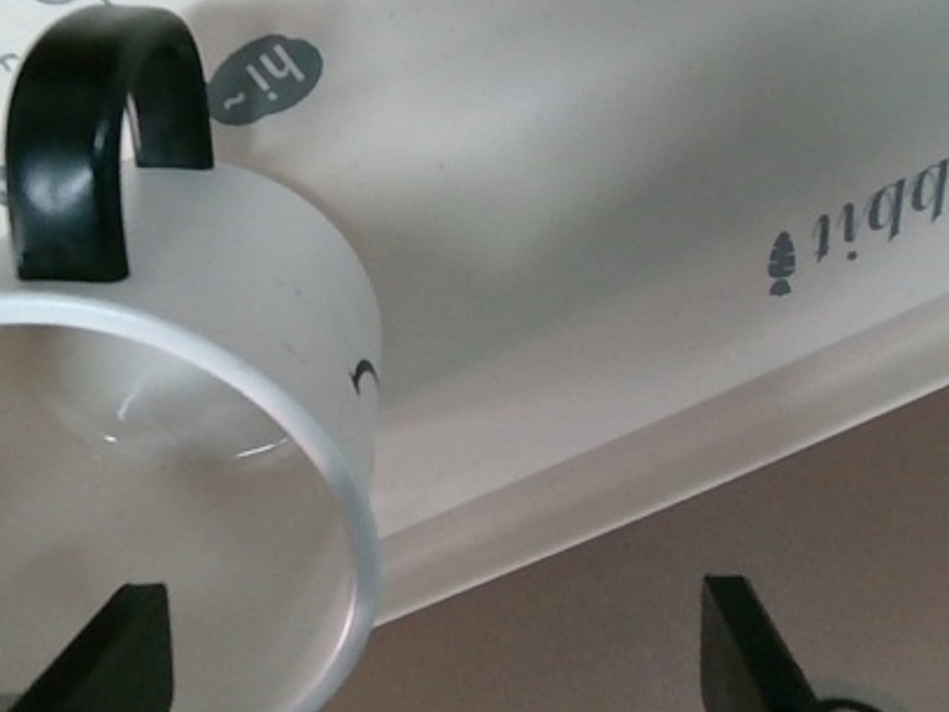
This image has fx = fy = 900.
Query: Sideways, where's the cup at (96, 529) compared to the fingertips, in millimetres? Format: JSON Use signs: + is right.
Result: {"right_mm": -78}
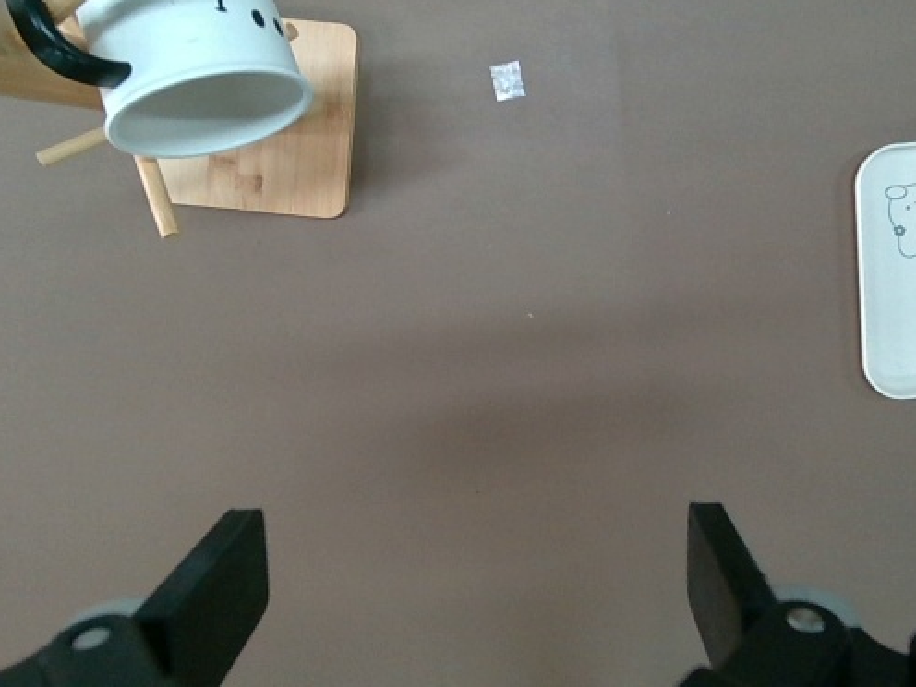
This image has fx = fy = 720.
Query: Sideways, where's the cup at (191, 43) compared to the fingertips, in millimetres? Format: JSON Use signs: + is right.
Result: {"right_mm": -134}
